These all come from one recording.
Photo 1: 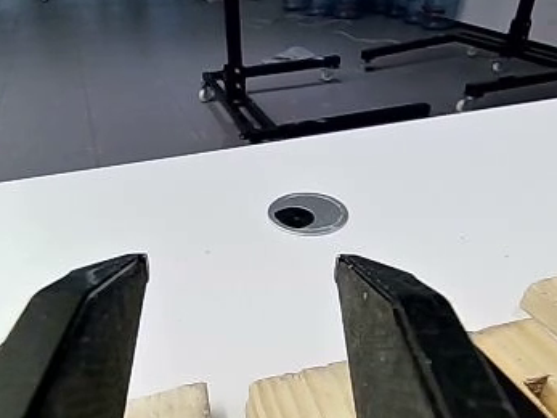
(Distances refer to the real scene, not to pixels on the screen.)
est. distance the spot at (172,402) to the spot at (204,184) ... 23 centimetres
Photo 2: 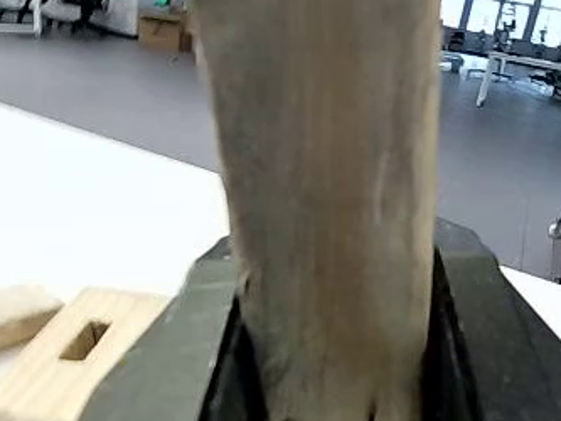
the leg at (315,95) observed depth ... 6 centimetres
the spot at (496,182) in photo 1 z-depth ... 40 centimetres
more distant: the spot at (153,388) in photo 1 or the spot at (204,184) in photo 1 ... the spot at (204,184) in photo 1
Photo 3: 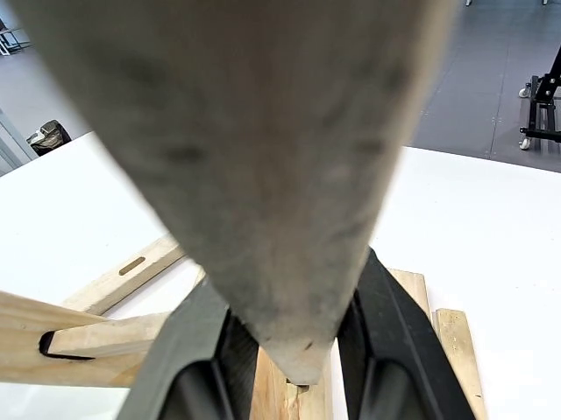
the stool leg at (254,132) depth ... 4 centimetres
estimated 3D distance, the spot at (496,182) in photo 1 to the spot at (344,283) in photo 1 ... 34 centimetres
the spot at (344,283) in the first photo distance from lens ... 10 centimetres
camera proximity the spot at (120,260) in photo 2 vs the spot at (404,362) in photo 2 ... the spot at (404,362) in photo 2
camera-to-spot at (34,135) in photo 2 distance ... 62 centimetres
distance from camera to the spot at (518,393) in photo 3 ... 18 centimetres
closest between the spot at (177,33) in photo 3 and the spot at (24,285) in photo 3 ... the spot at (177,33) in photo 3
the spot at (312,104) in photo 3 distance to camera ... 4 centimetres
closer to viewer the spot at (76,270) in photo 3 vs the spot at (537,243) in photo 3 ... the spot at (537,243) in photo 3
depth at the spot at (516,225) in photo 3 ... 28 centimetres
